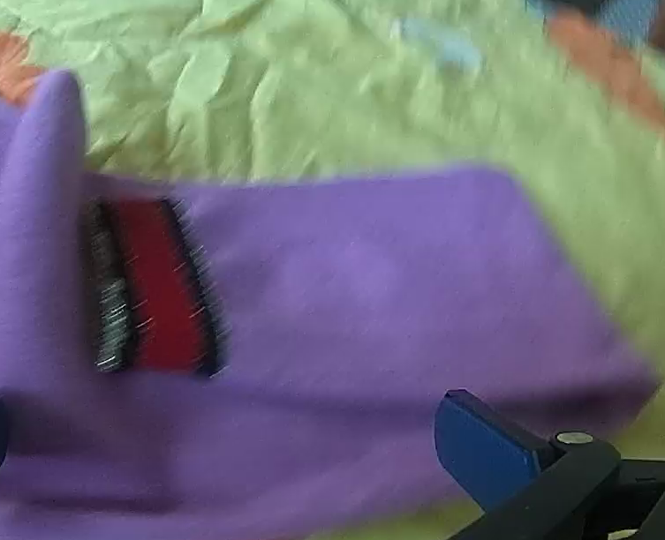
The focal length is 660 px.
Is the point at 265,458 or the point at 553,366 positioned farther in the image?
the point at 553,366

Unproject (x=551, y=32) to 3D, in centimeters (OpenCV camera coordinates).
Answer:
(17.2, -17.7, 46.3)

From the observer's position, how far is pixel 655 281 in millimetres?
274

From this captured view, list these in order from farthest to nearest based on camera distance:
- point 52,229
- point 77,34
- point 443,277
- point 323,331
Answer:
1. point 77,34
2. point 443,277
3. point 323,331
4. point 52,229

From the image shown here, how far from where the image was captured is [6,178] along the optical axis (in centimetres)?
17.5

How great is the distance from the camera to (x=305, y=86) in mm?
300

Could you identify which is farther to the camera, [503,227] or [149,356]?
[503,227]

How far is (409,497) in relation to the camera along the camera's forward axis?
16.4 centimetres

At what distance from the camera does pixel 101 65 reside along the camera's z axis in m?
0.269

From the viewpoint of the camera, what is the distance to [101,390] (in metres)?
0.156

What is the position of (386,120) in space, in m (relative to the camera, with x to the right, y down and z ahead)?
(0.026, -0.068, 0.299)

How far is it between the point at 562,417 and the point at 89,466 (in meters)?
0.141

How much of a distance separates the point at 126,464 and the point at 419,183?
155 mm

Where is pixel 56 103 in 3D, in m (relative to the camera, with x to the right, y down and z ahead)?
(-0.082, -0.050, 0.182)

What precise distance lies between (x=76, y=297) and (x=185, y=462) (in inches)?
2.04

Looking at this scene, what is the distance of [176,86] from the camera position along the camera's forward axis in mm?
275

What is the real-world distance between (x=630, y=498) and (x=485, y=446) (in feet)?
0.105

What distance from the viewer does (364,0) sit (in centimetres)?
40.0

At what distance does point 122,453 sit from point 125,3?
0.860 feet

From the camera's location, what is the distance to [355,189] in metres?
0.243

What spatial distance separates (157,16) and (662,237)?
282 millimetres

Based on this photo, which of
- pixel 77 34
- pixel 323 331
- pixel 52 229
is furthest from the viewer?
pixel 77 34

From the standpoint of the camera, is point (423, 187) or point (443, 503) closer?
point (443, 503)
